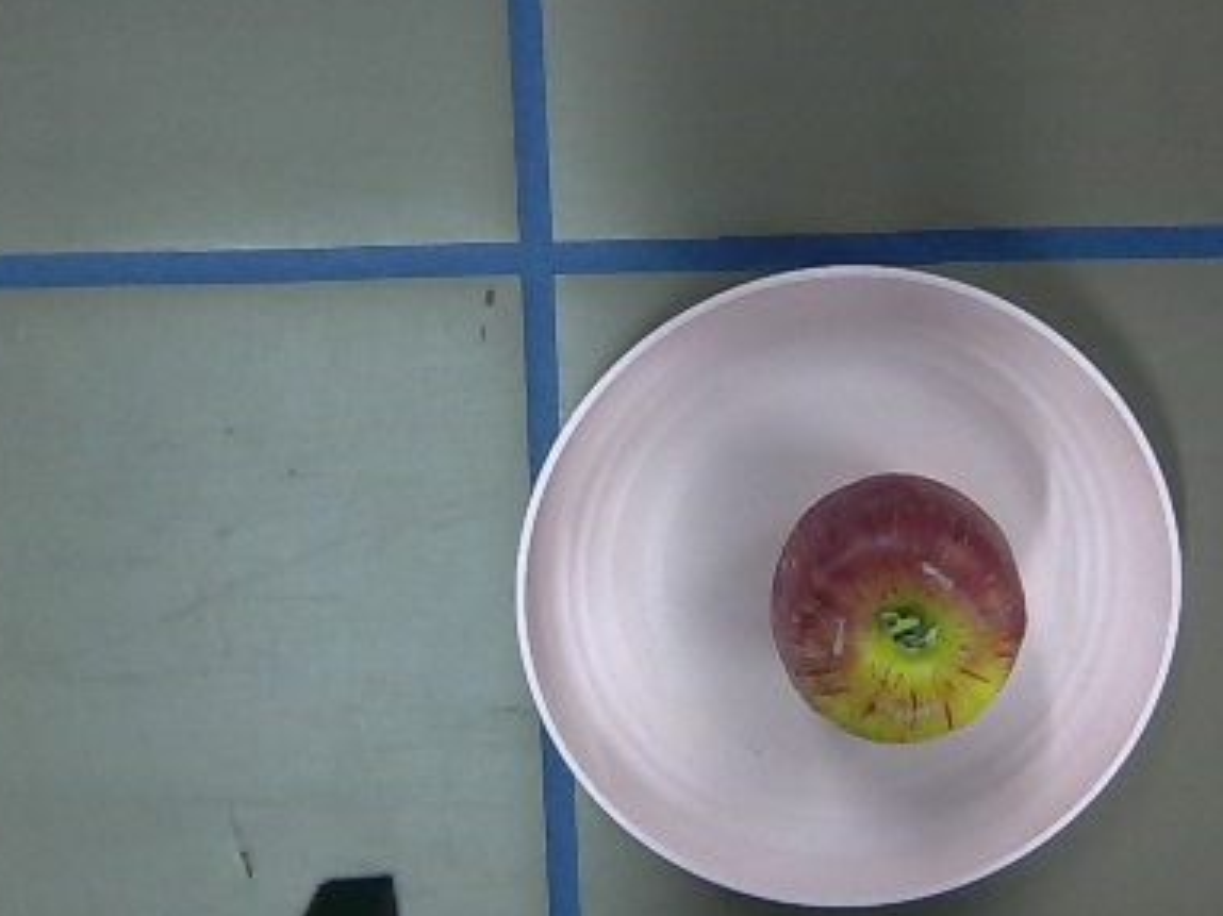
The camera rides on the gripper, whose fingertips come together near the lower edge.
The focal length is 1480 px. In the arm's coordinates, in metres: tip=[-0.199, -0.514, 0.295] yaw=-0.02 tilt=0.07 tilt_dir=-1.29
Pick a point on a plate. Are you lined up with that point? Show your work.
Plate: at (793, 384)
Going straight down, the gripper lands at: (747, 394)
Gap right in the image ≈ 0.014 m
Gap up in the image ≈ 0.003 m
Image right, in the arm's axes = (cos(yaw), sin(yaw)) = (cos(-0.02), sin(-0.02)) = (1.000, -0.020)
Image up, in the arm's axes = (-sin(yaw), cos(yaw)) = (0.020, 1.000)
Move = gap right × image right + gap up × image up = 0.014 × (1.000, -0.020) + 0.003 × (0.020, 1.000) = (0.014, 0.003) m
New position = tip + move = (-0.199, -0.514) + (0.014, 0.003) = (-0.185, -0.511) m
Distance to move = √(0.014² + 0.003²) = 0.014 m
Lined up (within 0.02 m)? 0.014 < 0.02, so yes
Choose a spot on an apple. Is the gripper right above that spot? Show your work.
Apple: at (898, 592)
Going straight down, the gripper lands at: (747, 394)
Gap right in the image ≈ 0.039 m
Gap up in the image ≈ -0.043 m
Image right, in the arm's axes = (cos(yaw), sin(yaw)) = (cos(-0.02), sin(-0.02)) = (1.000, -0.020)
Image up, in the arm's axes = (-sin(yaw), cos(yaw)) = (0.020, 1.000)
Move = gap right × image right + gap up × image up = 0.039 × (1.000, -0.020) + (-0.043) × (0.020, 1.000) = (0.038, -0.044) m
New position = tip + move = (-0.199, -0.514) + (0.038, -0.044) = (-0.161, -0.558) m
Distance to move = √(0.038² + (-0.044)²) = 0.058 m
Lined up (within 0.02 m)? 0.058 ≥ 0.02, so no
